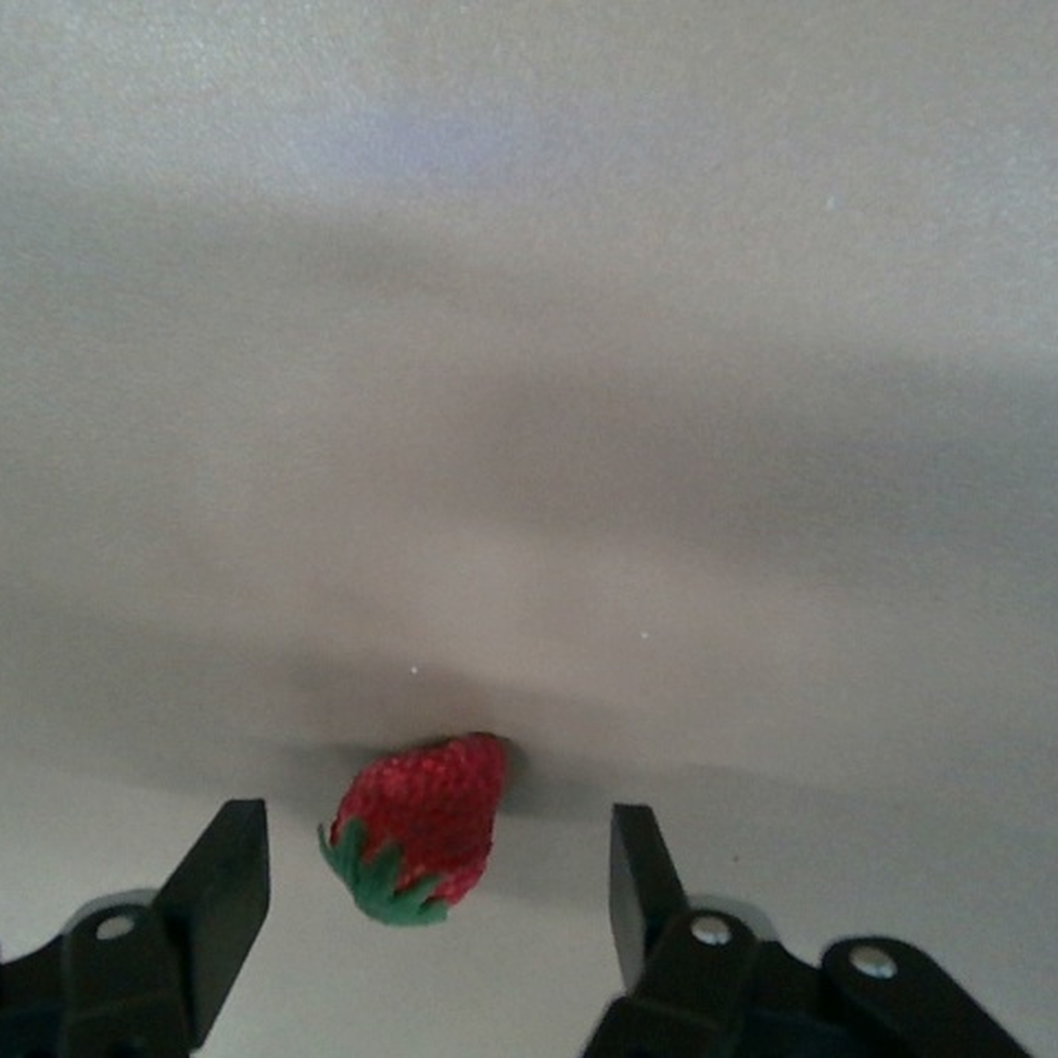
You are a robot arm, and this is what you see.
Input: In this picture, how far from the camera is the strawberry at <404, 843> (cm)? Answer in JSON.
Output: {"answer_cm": 15.8}
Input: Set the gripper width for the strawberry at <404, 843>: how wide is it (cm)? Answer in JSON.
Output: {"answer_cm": 3.0}
